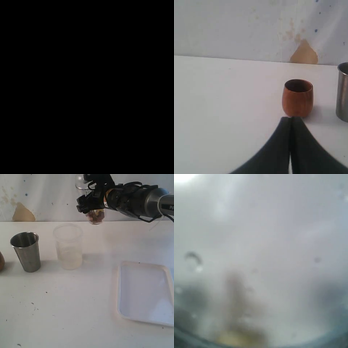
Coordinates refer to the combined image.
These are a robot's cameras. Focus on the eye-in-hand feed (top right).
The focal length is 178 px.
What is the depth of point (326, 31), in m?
0.651
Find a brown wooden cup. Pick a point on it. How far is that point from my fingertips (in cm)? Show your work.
Where the fingertips would meet: at (290, 126), depth ≈ 12.0 cm
Brown wooden cup: at (297, 98), depth ≈ 37.5 cm
Ahead = object depth − fingertip depth = 37.5 − 12.0 = 25.5 cm
Right of the fingertips ≈ 1.8 cm
Down from the fingertips ≈ 0.8 cm
Distance = √(ahead² + right² + down²) = √(25.5² + 1.8² + 0.8²) = 25.6 cm
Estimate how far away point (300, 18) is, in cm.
63.7
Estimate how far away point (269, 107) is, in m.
0.447
